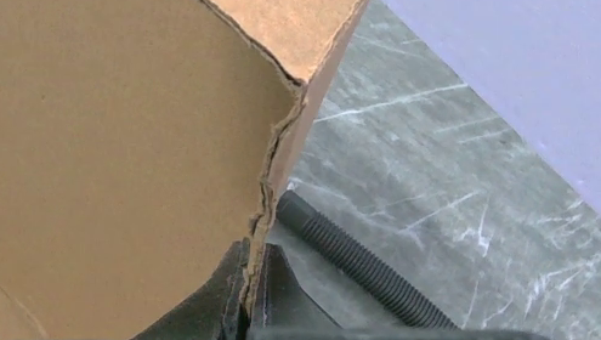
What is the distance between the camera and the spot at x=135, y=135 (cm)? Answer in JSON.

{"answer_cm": 19.5}

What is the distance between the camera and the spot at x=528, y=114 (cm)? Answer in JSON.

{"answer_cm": 53.7}

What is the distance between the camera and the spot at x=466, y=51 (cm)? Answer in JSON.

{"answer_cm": 55.3}

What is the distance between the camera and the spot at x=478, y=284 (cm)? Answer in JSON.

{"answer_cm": 43.0}

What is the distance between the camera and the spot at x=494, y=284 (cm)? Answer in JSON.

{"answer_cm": 43.5}

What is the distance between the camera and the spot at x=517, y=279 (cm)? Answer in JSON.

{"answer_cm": 44.5}

